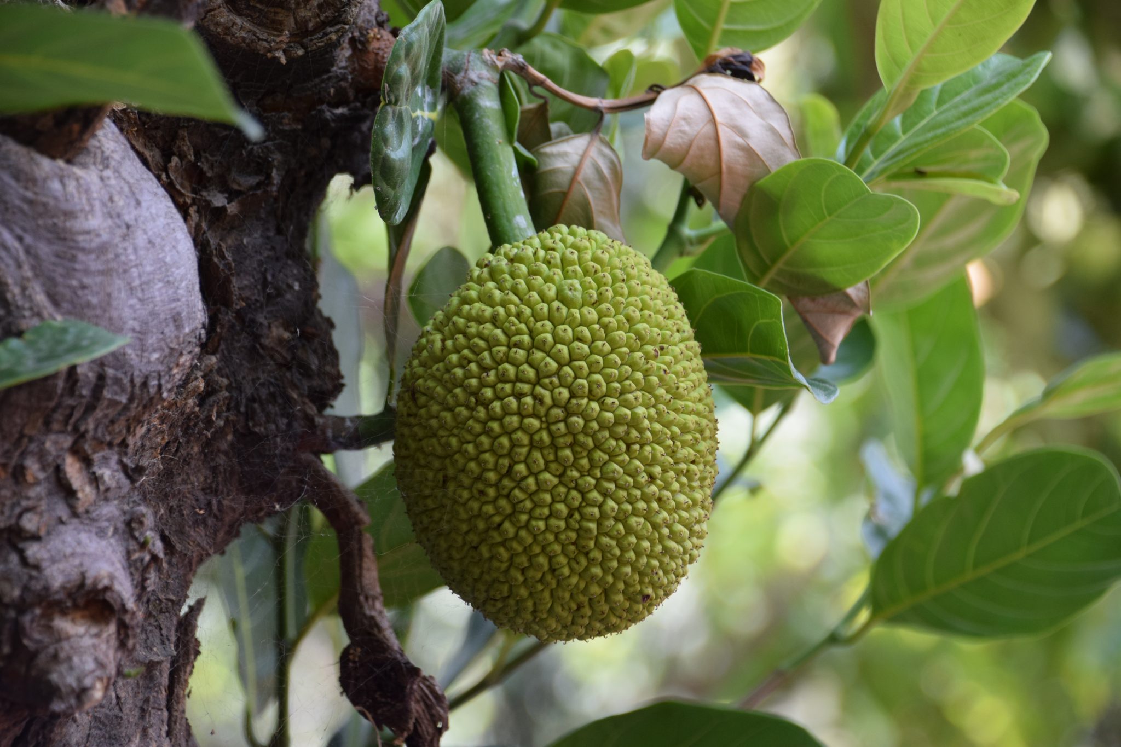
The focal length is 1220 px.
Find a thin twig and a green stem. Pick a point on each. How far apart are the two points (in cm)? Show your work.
Thin twig: at (497, 676), depth ≈ 81.8 cm
Green stem: at (487, 146), depth ≈ 67.6 cm
Difference in the image plane ≈ 33.0 cm
Depth difference = 81.8 − 67.6 = 14.2 cm
Distance = √(difference in the image plane² + depth difference²) = √(33.0² + 14.2²) = 35.9 cm
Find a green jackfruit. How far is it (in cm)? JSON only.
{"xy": [558, 438], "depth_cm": 60.5}
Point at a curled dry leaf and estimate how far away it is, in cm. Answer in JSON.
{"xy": [720, 137], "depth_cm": 67.9}
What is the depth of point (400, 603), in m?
0.764
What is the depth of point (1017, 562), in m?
0.854
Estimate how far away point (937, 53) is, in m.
0.690
